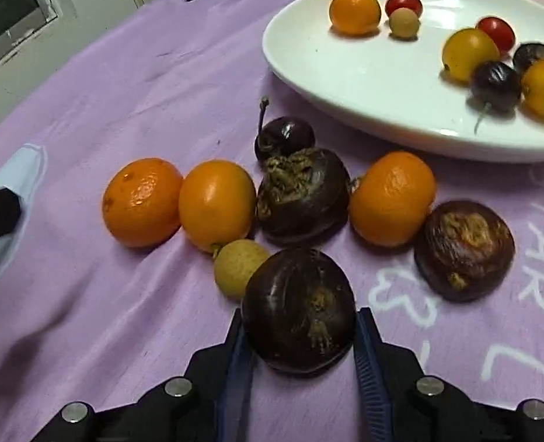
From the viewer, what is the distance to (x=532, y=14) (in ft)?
0.694

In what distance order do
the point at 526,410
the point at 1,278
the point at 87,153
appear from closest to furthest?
the point at 526,410 < the point at 1,278 < the point at 87,153

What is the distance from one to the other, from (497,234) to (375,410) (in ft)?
0.266

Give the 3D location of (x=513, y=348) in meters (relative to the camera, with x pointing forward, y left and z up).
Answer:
(0.104, -0.088, -0.047)

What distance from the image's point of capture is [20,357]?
0.141 metres

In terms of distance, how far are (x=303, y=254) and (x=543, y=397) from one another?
10.3cm

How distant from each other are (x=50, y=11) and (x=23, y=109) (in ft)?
3.483

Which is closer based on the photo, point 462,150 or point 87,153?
point 462,150

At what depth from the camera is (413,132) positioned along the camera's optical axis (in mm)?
135

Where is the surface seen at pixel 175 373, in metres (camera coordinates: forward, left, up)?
(0.129, 0.039, -0.059)

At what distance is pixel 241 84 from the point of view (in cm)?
24.9

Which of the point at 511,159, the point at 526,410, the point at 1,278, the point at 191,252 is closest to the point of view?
the point at 526,410

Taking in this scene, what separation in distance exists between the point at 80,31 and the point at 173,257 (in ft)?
4.572

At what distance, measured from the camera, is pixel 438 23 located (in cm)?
24.9

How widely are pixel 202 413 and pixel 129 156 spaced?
7.42 inches

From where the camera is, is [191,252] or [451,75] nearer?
[191,252]

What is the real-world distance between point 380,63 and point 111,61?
31.1cm

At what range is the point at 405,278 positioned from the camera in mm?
134

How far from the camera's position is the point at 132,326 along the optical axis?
5.67 inches

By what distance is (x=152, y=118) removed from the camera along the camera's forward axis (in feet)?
0.796

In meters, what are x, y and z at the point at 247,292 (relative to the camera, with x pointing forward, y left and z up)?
(0.114, 0.008, -0.023)

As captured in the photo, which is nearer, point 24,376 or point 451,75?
point 24,376

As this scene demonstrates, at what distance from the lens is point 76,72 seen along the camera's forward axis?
387 millimetres
